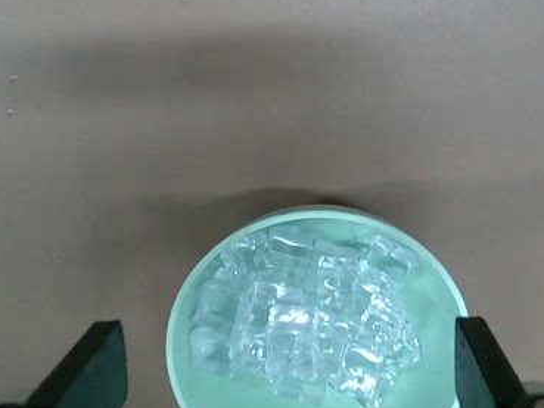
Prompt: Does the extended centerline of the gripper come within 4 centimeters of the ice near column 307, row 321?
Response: No

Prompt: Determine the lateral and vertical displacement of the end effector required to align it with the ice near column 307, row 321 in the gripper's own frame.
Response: Right by 2 millimeters / down by 52 millimeters

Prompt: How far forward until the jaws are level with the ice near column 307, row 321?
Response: Roughly 113 millimeters

